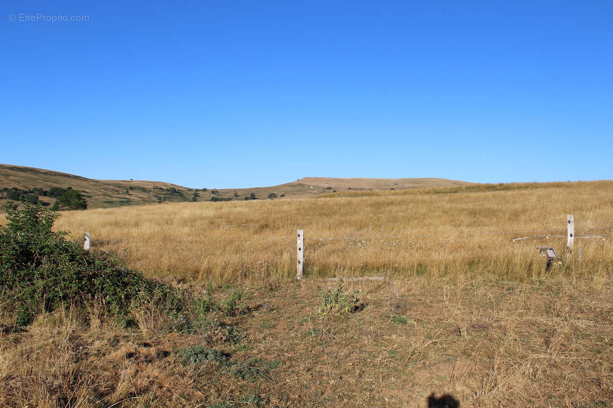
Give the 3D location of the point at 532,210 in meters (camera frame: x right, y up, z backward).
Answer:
(11.17, -0.34, -19.05)

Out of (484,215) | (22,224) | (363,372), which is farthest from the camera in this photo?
(484,215)

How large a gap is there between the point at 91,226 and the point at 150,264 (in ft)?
34.2

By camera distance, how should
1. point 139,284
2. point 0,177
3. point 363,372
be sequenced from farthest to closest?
1. point 0,177
2. point 139,284
3. point 363,372

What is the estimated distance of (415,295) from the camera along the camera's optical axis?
7102 millimetres

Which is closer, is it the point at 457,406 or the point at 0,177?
the point at 457,406

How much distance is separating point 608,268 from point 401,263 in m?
4.46

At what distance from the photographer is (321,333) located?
535 centimetres

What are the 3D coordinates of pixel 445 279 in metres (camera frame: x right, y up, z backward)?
(2.94, -1.59, -8.12)

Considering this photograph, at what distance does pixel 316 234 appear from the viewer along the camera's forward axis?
14.5m

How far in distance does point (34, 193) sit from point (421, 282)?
61.1 meters

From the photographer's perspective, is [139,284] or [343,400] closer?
[343,400]

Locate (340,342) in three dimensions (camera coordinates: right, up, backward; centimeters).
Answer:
(45, -183, -504)

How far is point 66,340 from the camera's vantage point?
448 cm

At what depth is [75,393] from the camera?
3.53 meters

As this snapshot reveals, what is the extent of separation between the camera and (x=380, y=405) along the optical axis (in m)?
3.65

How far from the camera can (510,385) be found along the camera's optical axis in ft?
12.5

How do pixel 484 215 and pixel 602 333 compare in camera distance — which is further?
pixel 484 215

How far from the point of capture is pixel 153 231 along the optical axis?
15.6 meters

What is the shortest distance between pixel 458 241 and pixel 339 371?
8204 millimetres

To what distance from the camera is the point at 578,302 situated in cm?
636

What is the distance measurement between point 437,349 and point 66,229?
17313 millimetres

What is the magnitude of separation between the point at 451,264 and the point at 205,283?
562 centimetres
